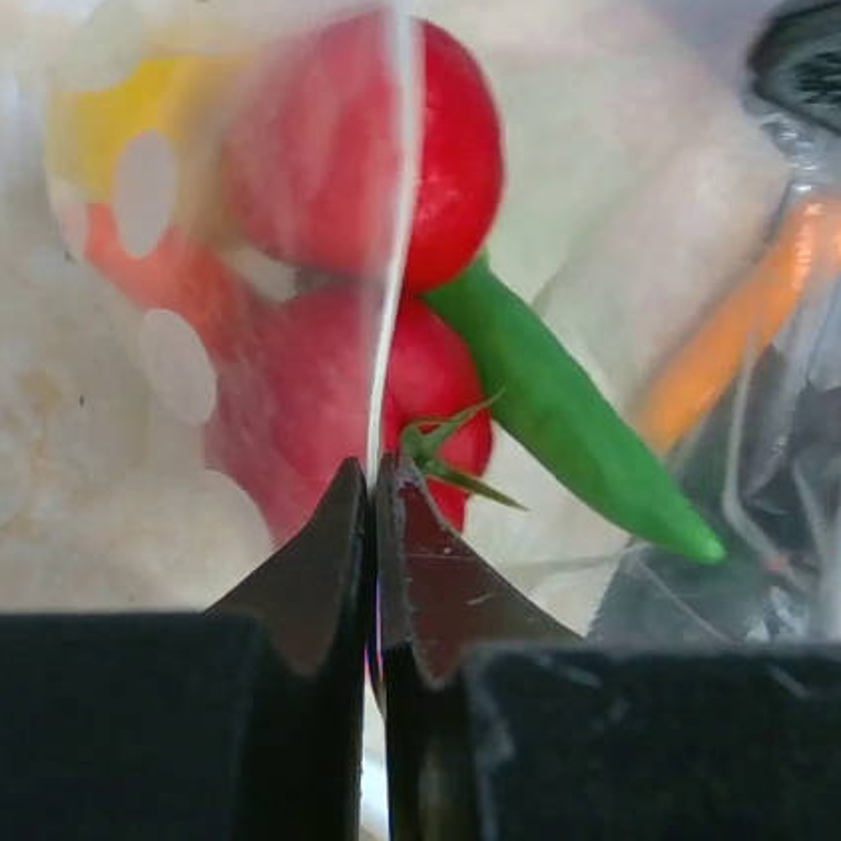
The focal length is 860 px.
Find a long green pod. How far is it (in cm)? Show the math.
Location: (555, 411)
Edge pixels: (536, 458), (604, 400)
Span in the image = sqrt((604 - 536)^2 + (458 - 400)^2) = 89 px
Actual span ≈ 2.3 cm
Distance = focal length * actual span / span in the image = 860 * 2.3 / 89 = 22.2 cm
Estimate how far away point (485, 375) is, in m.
0.227
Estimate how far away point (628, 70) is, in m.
0.534
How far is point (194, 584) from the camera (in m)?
0.351
